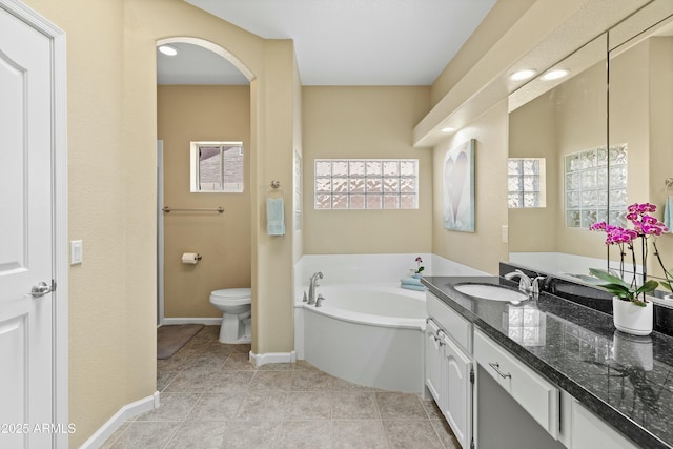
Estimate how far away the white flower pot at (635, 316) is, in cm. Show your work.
Opposite edges: (612, 315), (653, 315)
Actual size ≈ 14.6 cm
Apparent size = 653 - 612 = 41 px
Focal length ≈ 310 px
Distance = focal length * actual size / apparent size = 310 * 14.6 / 41 = 110.4 cm
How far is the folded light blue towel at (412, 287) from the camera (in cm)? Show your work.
Opposite edges: (400, 286), (425, 289)
Actual size ≈ 25.6 cm
Apparent size = sqrt((425 - 400)^2 + (289 - 286)^2) = 25 px
Distance = focal length * actual size / apparent size = 310 * 25.6 / 25 = 317.4 cm
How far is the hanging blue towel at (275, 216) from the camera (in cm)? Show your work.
Opposite edges: (275, 197), (276, 236)
Actual size ≈ 32.0 cm
Apparent size = sqrt((276 - 275)^2 + (236 - 197)^2) = 39 px
Distance = focal length * actual size / apparent size = 310 * 32.0 / 39 = 254.4 cm
